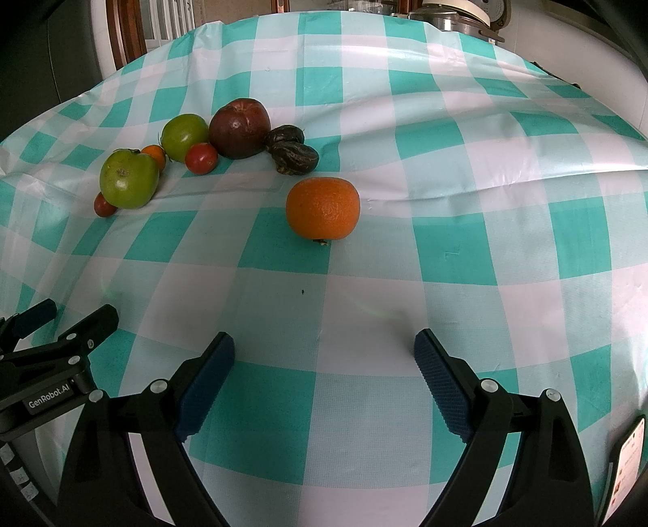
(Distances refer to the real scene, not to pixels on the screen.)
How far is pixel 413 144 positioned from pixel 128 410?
0.214 metres

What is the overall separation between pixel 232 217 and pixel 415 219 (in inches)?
4.65

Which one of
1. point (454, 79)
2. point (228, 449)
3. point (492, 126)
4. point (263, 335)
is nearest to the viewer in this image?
point (228, 449)

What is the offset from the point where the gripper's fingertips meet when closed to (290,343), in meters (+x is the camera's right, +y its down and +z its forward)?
(-0.014, -0.005, -0.025)

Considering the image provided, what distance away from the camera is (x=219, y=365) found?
8.6 cm

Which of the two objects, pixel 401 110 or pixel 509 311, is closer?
pixel 509 311

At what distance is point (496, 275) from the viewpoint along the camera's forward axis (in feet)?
0.394

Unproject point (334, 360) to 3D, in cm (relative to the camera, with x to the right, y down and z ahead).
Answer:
(0.5, 3.8, 9.9)

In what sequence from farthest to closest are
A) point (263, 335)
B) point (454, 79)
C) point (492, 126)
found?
point (454, 79), point (492, 126), point (263, 335)

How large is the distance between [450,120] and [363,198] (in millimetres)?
103

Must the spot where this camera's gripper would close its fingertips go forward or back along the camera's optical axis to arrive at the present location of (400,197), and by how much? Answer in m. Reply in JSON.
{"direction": "forward", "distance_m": 0.031}

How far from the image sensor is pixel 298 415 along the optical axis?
0.085 m

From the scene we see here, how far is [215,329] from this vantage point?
108 mm

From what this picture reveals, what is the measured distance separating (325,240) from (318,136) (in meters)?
0.127

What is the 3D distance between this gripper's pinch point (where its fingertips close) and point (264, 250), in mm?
57

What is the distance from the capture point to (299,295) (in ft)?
0.388

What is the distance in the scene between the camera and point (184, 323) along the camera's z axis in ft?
0.359

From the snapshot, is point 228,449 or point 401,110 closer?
point 228,449

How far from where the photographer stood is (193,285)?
123 millimetres

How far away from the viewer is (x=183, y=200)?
173 mm

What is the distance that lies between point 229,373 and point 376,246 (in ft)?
0.325

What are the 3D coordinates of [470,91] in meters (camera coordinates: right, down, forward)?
(0.147, -0.176, 0.166)

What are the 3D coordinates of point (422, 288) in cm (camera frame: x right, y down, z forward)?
(5.1, 1.0, 11.8)

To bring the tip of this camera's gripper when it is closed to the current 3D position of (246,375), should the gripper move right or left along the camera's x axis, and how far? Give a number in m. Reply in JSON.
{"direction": "left", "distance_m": 0.033}

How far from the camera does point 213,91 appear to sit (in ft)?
0.700

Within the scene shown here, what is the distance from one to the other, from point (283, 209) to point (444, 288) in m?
0.107

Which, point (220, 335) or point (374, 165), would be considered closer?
point (220, 335)
